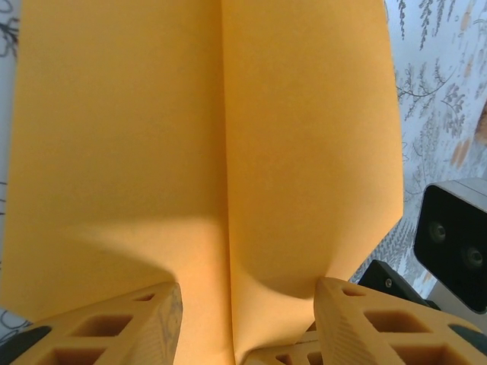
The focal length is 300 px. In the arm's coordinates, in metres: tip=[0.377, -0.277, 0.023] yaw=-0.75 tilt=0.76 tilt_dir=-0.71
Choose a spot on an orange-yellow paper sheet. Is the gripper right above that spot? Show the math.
Orange-yellow paper sheet: pixel (119, 209)
Spot straight below the gripper: (239, 288)
Error right in the picture ≈ -0.027 m
Error up in the picture ≈ 0.035 m
Picture right, in the arm's axes = (cos(yaw), sin(yaw)) = (cos(-0.75), sin(-0.75)) = (0.732, -0.682)
Picture up, in the arm's axes = (-sin(yaw), cos(yaw)) = (0.682, 0.732)
Move = error right · picture right + error up · picture up = -0.027 · (0.732, -0.682) + 0.035 · (0.682, 0.732) = (0.004, 0.044) m
Target = tip + move = (0.377, -0.277) + (0.004, 0.044) = (0.381, -0.233) m
Length of the move = √(0.004² + 0.044²) = 0.044 m
Lined up (within 0.02 m)? 0.044 ≥ 0.02, so no
